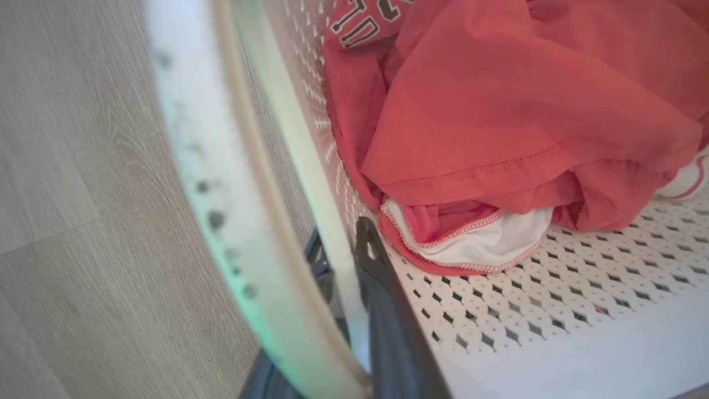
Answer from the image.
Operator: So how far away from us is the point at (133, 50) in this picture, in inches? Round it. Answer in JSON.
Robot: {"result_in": 13}
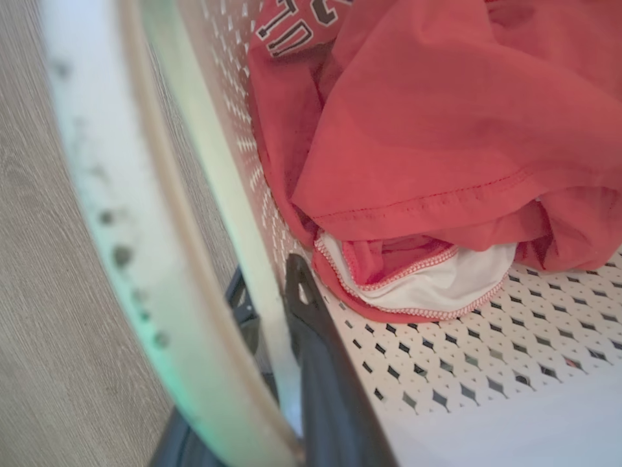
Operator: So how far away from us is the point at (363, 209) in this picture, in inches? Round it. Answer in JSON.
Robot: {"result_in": 6}
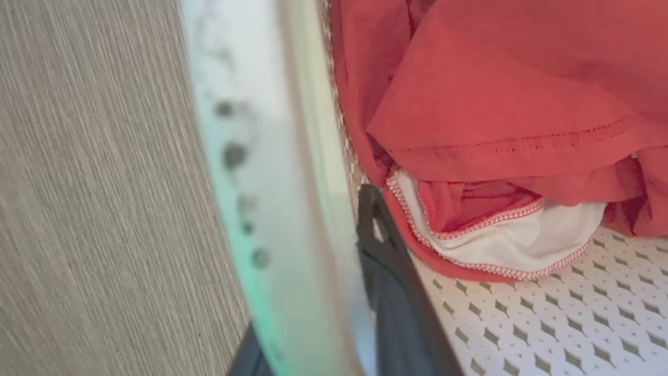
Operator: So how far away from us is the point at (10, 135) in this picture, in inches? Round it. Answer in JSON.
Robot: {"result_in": 8}
